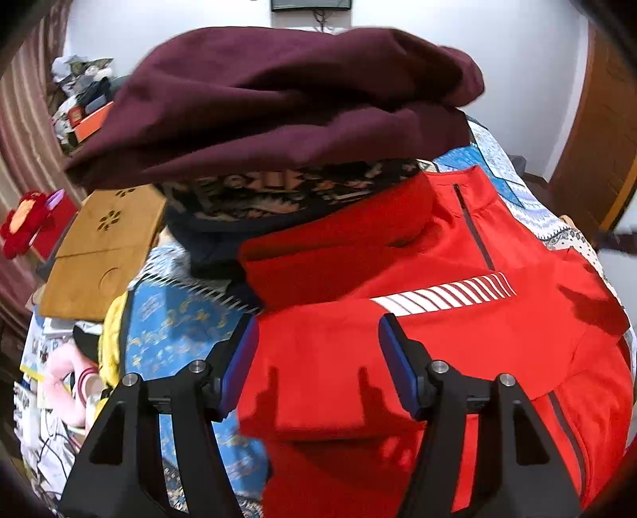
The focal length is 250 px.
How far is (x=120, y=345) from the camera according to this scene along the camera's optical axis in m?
0.196

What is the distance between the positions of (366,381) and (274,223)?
0.441 ft

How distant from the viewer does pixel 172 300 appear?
0.215m

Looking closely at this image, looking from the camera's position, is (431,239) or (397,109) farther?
(431,239)

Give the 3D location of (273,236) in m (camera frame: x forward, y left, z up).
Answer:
(0.190, 0.036, 0.017)

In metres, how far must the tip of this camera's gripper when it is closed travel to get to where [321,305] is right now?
0.072

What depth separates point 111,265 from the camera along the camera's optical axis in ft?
1.169

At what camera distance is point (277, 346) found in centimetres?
18.3

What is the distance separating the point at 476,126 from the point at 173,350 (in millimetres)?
899

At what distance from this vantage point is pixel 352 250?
21.1cm

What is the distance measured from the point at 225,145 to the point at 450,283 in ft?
0.713

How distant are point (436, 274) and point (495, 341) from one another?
0.088 meters

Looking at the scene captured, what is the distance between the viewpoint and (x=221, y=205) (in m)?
0.152

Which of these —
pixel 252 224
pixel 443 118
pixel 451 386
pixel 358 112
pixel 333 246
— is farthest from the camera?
pixel 333 246

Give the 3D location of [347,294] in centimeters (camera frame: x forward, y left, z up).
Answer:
(21.4, -2.5, -3.2)

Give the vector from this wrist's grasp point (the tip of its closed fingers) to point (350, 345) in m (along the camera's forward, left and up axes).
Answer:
(0.048, -0.024, -0.032)

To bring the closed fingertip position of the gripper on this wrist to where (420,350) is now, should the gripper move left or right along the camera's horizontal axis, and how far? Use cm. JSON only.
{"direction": "right", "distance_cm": 3.9}

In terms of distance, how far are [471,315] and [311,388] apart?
0.503ft

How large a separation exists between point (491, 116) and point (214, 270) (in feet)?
5.793

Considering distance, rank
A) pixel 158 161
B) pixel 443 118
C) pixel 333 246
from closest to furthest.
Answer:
pixel 158 161 → pixel 443 118 → pixel 333 246

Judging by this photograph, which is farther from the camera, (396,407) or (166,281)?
(166,281)

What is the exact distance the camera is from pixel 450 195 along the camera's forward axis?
0.290 meters

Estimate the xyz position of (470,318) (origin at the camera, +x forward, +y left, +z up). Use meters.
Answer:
(0.187, -0.137, -0.055)

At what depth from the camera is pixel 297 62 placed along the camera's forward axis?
8.7cm

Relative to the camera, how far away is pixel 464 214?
286 mm

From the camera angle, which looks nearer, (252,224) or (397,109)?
(397,109)

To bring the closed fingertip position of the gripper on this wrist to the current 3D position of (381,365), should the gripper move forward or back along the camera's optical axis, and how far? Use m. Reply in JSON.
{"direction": "forward", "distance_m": 0.037}
